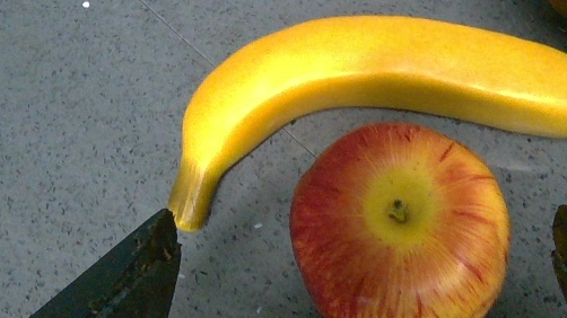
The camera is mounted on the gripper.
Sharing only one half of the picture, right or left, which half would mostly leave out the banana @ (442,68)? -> Left
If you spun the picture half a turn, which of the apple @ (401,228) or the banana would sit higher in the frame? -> The apple
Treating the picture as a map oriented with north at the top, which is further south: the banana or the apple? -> The apple
